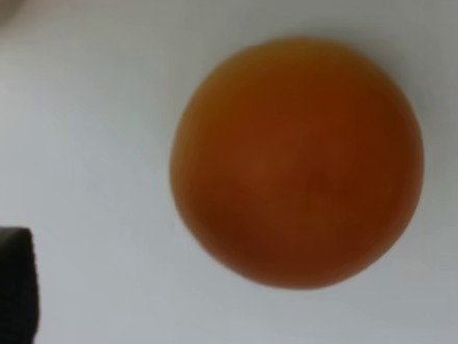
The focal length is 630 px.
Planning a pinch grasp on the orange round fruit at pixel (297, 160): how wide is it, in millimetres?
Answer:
around 69mm
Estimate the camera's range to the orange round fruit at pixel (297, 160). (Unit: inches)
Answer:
around 6.0in
